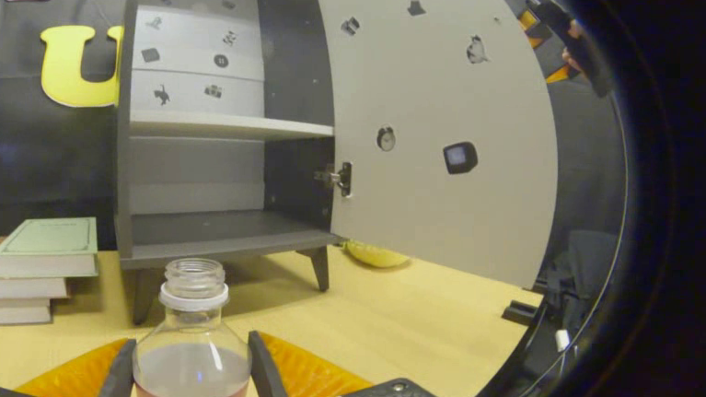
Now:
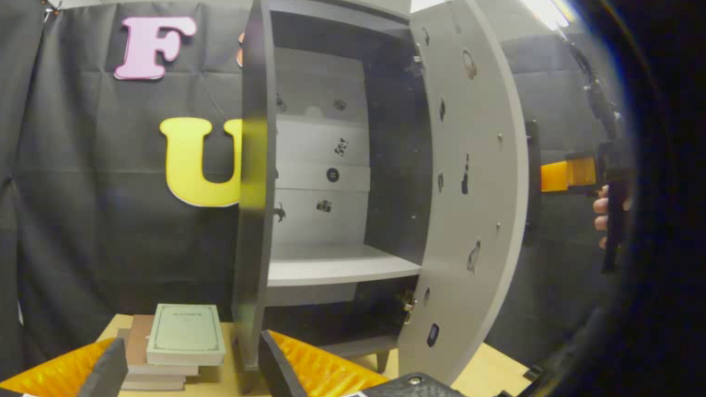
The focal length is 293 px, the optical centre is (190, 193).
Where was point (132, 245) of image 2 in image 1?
[1, 160]
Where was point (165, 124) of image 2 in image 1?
[46, 32]
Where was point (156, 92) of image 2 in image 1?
[43, 9]
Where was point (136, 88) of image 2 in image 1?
[25, 7]
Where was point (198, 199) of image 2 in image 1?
[74, 99]
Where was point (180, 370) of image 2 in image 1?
[43, 288]
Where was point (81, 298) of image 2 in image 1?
out of view
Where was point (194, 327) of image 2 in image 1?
[64, 233]
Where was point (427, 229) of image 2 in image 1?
[331, 87]
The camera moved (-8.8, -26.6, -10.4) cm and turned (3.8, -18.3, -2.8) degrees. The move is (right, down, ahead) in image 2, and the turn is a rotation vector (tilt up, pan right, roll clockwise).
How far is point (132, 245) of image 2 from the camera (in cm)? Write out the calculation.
Match in image 1: (1, 160)
Lens distortion: too large to triangulate
Depth by eye ≈ 93.4 cm
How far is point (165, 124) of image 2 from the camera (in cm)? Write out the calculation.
Match in image 1: (46, 32)
Lens distortion: too large to triangulate
Depth by eye ≈ 93.6 cm
